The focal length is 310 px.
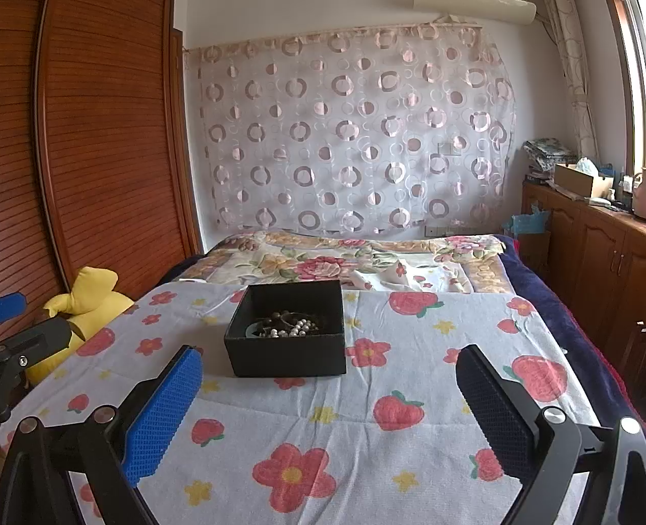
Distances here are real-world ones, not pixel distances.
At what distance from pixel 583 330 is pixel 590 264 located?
1.100 feet

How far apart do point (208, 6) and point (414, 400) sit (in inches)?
110.77

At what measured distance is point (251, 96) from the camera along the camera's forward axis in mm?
2000

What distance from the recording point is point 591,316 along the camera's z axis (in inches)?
43.30

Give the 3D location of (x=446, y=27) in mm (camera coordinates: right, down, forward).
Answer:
(834, -1610, 1580)

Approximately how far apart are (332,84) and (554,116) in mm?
1653

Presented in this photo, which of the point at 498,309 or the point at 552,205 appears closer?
the point at 498,309

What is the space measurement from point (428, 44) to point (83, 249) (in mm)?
2237

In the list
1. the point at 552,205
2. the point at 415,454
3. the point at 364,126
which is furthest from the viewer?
the point at 364,126

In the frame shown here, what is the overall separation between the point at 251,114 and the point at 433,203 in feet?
4.754

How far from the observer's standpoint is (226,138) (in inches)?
84.60

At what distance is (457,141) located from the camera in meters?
1.879

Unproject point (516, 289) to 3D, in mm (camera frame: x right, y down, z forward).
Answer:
(696, 98, 972)

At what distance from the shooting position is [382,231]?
2.233m

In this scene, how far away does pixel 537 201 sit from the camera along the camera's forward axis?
169.4 centimetres

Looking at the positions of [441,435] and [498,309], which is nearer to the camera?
[441,435]

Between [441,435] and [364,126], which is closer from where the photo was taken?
[441,435]

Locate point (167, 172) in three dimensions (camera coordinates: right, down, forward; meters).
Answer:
(-0.708, -0.407, 1.258)

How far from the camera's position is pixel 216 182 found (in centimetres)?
229.1

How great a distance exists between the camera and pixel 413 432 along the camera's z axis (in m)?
0.246

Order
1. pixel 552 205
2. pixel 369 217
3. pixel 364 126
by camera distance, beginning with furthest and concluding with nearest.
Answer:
pixel 369 217 → pixel 364 126 → pixel 552 205

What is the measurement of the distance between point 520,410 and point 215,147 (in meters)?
2.473

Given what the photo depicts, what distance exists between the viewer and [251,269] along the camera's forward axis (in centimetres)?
126.6
